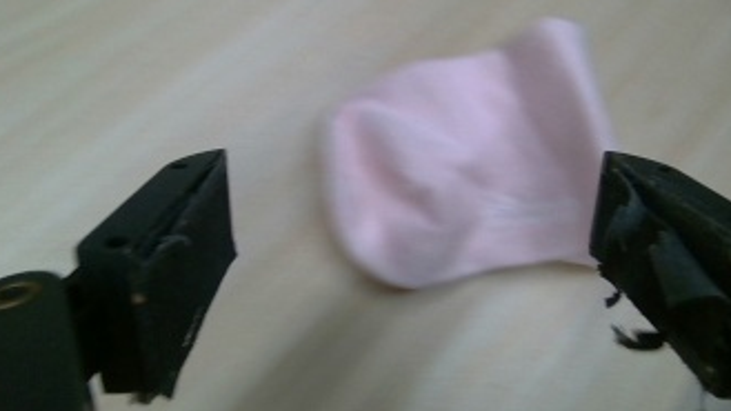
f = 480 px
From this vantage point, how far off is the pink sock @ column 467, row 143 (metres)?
It's 0.192 m away.
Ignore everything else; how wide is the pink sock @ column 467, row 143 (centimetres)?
Approximately 11.5 cm.
